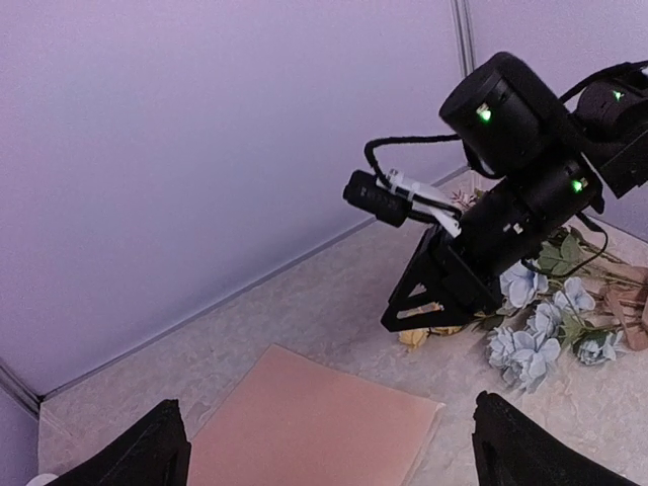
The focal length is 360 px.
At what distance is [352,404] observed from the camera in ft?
1.351

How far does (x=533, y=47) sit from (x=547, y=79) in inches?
2.98

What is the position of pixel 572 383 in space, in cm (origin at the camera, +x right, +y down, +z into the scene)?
(30.5, 17.2, 34.4)

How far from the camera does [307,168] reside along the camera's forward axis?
2.142 feet

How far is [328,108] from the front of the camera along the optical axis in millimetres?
625

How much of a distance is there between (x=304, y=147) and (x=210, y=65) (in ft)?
0.739

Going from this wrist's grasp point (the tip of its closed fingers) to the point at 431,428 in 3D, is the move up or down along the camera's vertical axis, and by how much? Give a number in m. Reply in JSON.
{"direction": "down", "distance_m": 0.160}

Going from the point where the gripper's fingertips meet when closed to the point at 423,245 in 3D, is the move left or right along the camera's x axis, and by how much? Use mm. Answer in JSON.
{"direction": "right", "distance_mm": 73}

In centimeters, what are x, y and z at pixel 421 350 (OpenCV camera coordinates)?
(13.0, 14.4, 45.4)

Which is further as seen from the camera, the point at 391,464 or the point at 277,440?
the point at 277,440

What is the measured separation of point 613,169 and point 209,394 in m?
0.531

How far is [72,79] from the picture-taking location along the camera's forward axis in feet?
1.270

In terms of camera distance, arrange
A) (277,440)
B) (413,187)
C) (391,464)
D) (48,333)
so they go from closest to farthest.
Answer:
(413,187) < (391,464) < (277,440) < (48,333)

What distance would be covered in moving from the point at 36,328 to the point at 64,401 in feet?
0.469

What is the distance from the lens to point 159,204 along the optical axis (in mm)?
534

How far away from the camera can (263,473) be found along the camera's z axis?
355 millimetres

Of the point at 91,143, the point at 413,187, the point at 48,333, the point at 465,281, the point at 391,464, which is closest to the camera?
the point at 465,281

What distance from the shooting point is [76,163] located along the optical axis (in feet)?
1.439

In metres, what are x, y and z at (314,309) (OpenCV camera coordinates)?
(-0.017, 0.106, 0.572)

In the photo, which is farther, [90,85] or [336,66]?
[336,66]

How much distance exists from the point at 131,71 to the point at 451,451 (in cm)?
64.8

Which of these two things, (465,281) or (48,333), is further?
(48,333)

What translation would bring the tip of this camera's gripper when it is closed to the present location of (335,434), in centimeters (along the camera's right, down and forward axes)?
(1.1, 17.5, 28.8)

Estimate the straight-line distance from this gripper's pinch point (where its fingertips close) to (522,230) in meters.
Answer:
0.198

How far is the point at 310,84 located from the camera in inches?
23.10

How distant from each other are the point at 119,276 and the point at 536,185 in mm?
601

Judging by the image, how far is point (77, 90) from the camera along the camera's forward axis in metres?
0.398
